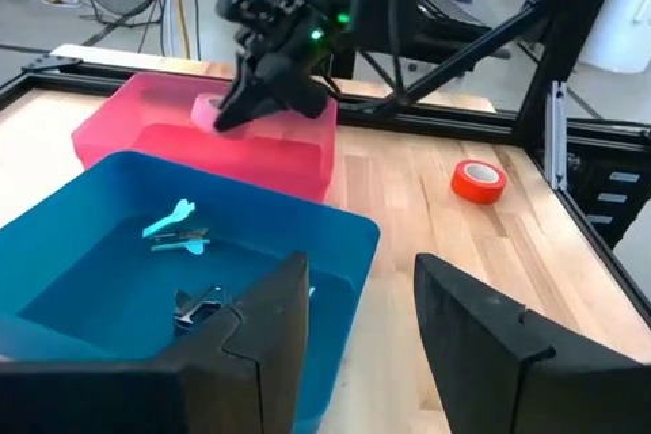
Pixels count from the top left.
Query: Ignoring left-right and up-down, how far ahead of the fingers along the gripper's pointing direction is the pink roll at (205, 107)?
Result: About 14.2 inches.
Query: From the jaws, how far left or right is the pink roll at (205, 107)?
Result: Left: 5.2 inches.
